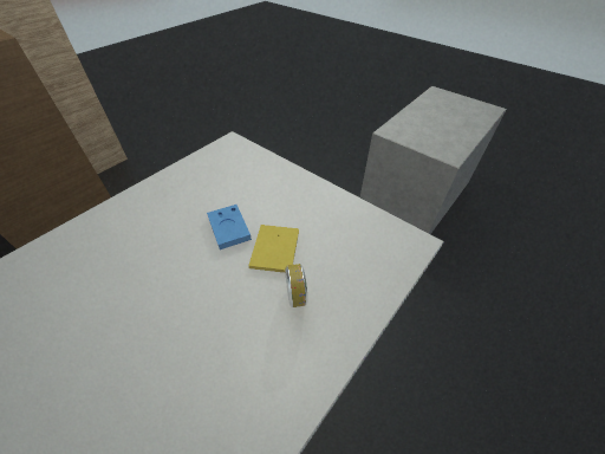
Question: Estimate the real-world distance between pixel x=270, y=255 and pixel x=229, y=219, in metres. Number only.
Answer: 0.153

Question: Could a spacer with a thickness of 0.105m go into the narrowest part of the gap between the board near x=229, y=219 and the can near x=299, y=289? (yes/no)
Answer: Yes.

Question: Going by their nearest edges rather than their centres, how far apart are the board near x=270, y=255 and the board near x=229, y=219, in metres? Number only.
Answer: 0.015

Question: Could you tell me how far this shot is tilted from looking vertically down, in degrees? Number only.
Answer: 42

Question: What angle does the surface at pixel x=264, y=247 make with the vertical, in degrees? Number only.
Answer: 90

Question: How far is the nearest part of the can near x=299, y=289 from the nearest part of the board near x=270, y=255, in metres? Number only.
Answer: 0.023

